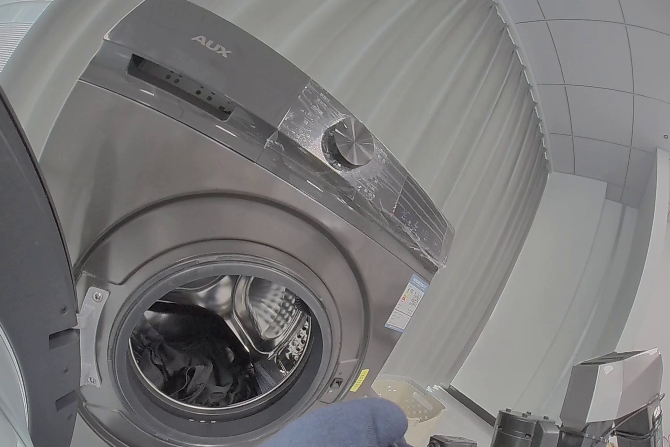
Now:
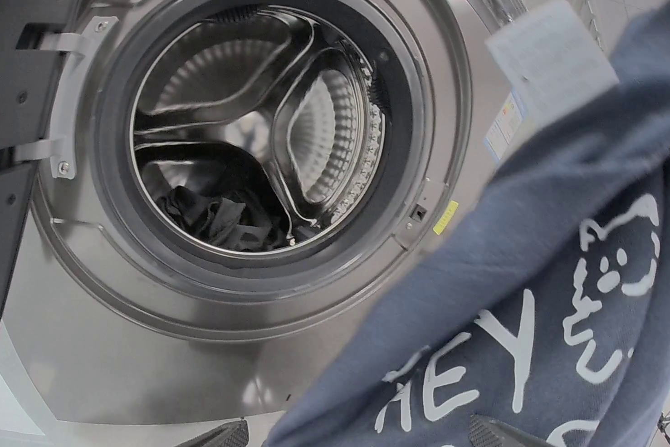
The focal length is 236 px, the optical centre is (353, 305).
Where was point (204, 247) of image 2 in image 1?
[184, 408]
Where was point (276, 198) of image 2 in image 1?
[237, 339]
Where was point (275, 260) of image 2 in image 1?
[235, 414]
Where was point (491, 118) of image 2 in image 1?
[393, 307]
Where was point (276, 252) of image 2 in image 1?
[236, 406]
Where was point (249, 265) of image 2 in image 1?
[216, 418]
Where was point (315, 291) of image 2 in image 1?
[261, 439]
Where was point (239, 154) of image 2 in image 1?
[206, 312]
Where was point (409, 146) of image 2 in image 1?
[322, 349]
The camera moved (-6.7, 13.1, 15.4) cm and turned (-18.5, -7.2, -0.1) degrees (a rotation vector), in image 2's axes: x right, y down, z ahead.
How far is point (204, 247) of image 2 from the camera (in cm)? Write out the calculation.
Match in image 1: (184, 408)
Lens distortion: too large to triangulate
Depth by eye ~ 26.4 cm
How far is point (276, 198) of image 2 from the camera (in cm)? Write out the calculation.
Match in image 1: (237, 339)
Lens distortion: too large to triangulate
Depth by eye ~ 47.6 cm
